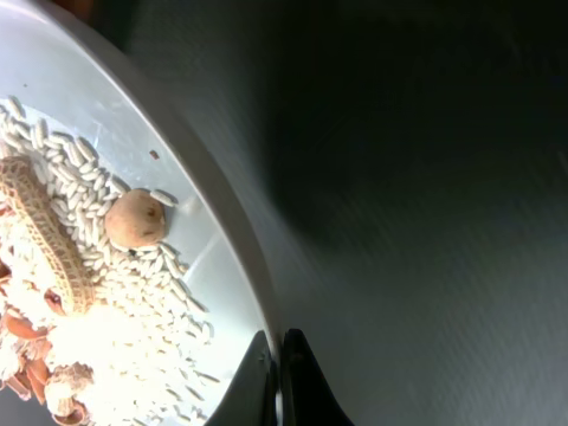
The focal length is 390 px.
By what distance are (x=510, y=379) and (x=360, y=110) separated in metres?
0.144

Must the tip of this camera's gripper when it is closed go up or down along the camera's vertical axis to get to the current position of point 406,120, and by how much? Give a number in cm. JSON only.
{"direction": "up", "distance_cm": 7.5}

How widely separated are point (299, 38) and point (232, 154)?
70 millimetres

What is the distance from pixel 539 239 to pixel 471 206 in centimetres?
2.9

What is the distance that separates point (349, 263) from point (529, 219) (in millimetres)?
83

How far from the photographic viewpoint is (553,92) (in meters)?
0.141

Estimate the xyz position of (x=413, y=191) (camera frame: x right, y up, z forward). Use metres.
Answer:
(0.059, 0.010, 0.175)

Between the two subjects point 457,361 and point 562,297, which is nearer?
point 562,297

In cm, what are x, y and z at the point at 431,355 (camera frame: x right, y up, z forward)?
(7.5, -7.3, 19.4)

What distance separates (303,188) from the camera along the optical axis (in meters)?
0.200

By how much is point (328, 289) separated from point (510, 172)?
106 mm

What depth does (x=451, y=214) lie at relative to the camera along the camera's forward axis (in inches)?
6.71

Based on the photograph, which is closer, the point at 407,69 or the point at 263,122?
the point at 407,69

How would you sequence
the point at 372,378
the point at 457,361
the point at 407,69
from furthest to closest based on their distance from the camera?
1. the point at 372,378
2. the point at 457,361
3. the point at 407,69

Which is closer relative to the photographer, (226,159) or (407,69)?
(407,69)

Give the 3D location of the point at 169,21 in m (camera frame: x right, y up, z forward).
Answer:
(-0.062, 0.103, 0.206)

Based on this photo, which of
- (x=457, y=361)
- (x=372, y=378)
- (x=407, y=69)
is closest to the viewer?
(x=407, y=69)

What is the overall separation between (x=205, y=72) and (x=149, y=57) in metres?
0.039

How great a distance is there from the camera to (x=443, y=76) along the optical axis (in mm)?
156

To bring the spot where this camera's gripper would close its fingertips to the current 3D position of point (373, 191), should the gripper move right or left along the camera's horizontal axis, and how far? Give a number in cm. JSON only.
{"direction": "right", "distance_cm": 4.3}

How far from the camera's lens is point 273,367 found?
0.078m

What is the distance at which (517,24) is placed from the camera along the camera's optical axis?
0.140 m

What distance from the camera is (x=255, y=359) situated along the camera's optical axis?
0.076 meters

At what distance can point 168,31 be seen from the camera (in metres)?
0.208

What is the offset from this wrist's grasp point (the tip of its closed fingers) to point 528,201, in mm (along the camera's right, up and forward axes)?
(100, 39, 60)

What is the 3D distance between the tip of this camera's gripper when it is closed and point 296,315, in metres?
0.134

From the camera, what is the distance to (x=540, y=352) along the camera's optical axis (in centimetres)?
17.0
